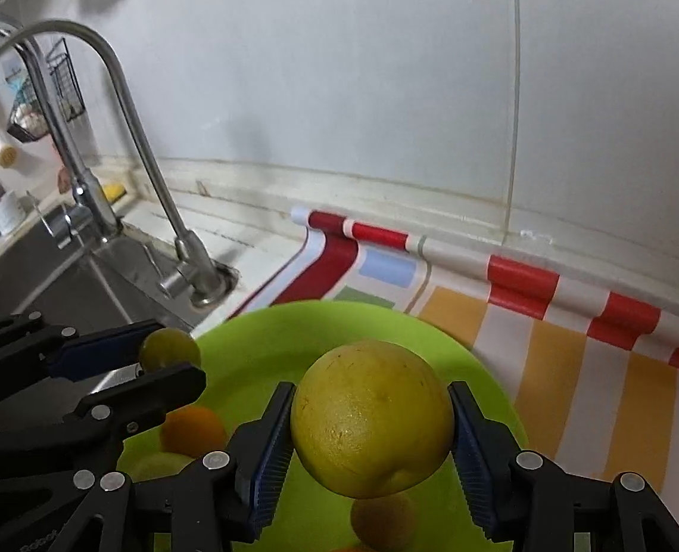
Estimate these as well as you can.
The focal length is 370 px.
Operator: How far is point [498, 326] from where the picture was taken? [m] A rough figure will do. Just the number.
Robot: 0.21
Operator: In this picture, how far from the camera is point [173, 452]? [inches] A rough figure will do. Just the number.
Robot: 6
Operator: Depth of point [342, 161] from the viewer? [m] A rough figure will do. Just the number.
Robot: 0.26
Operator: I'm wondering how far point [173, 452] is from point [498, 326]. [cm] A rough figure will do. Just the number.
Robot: 20
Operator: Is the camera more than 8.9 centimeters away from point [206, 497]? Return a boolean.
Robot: False
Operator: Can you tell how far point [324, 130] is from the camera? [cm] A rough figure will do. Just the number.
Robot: 25
